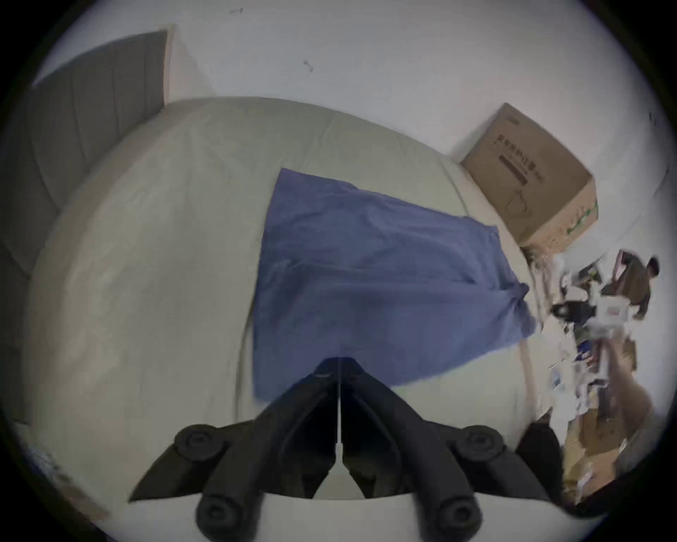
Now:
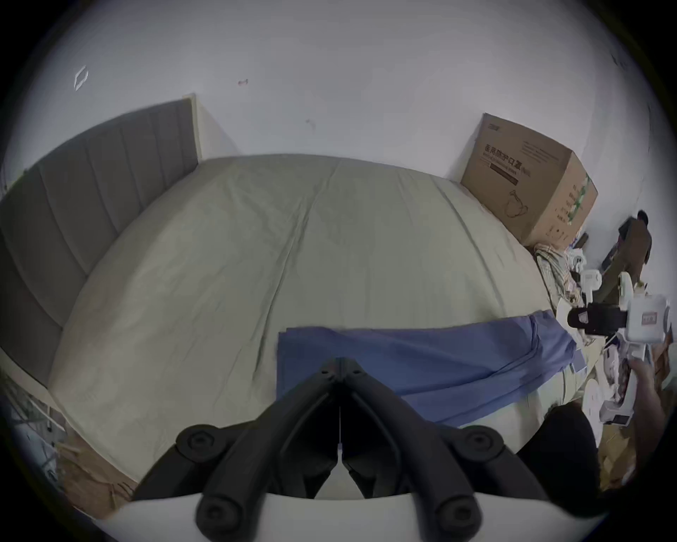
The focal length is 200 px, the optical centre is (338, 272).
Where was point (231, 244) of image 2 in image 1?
[182, 224]
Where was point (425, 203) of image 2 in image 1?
[431, 182]
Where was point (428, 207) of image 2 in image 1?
[434, 188]
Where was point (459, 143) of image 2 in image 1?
[471, 123]
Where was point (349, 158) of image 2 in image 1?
[345, 113]
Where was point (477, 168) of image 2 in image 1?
[484, 155]
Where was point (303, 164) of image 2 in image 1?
[290, 113]
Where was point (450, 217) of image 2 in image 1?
[455, 205]
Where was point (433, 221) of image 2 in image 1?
[440, 208]
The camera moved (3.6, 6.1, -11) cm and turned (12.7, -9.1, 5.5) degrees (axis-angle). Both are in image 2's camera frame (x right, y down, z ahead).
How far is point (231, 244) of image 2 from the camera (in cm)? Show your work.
Match in image 1: (182, 224)
Lens distortion: too large to triangulate
Depth ≈ 36.4 cm
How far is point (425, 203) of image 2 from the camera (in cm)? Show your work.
Match in image 1: (431, 182)
Lens distortion: too large to triangulate
Depth ≈ 64.1 cm
